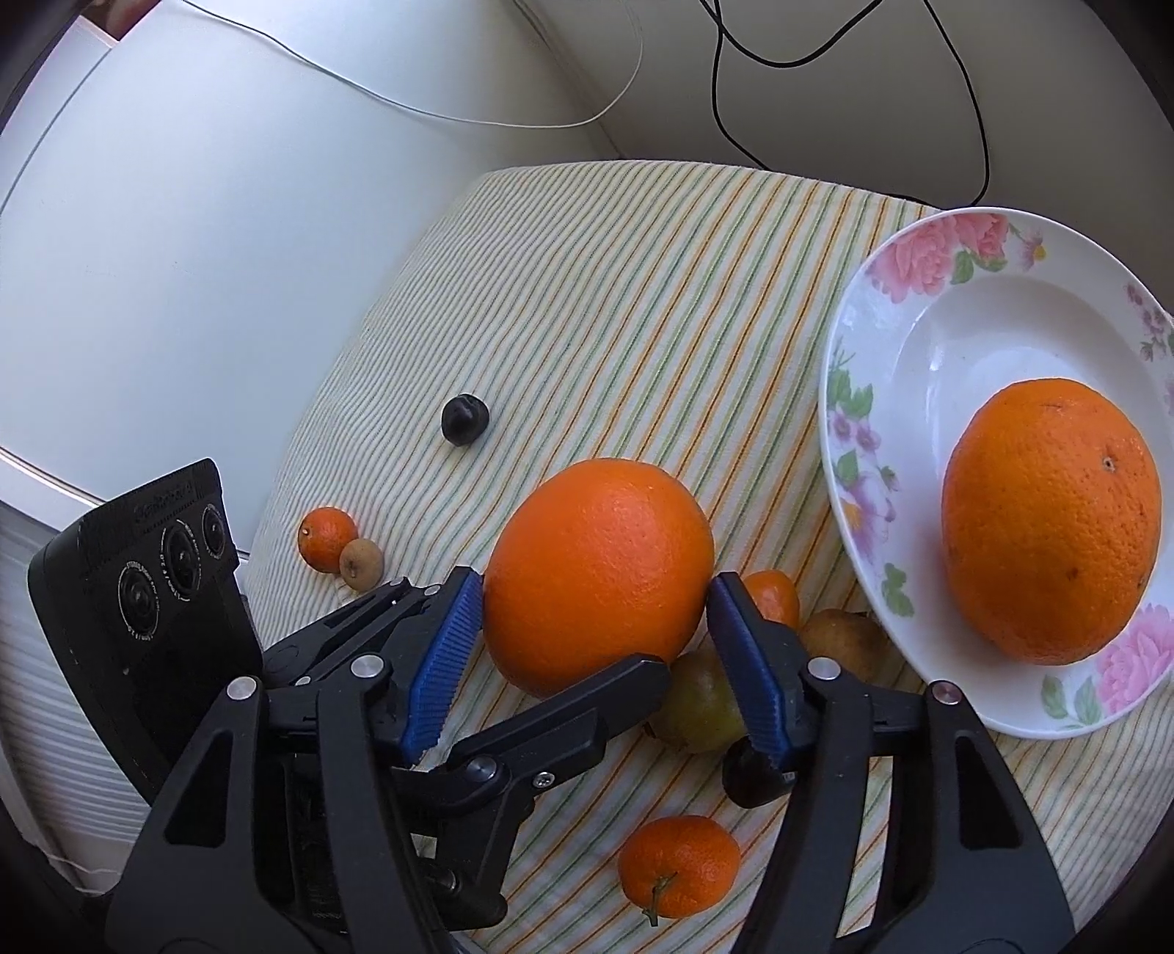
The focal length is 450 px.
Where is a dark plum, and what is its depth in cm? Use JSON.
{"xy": [464, 419], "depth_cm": 20.8}
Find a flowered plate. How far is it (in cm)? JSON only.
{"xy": [918, 309], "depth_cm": 11.7}
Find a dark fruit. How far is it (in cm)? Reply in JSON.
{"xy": [749, 778], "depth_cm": 9.6}
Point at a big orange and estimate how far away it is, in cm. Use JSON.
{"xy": [599, 573], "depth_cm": 10.6}
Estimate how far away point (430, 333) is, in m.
0.276
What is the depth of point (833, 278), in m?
0.156
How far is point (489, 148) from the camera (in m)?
0.356
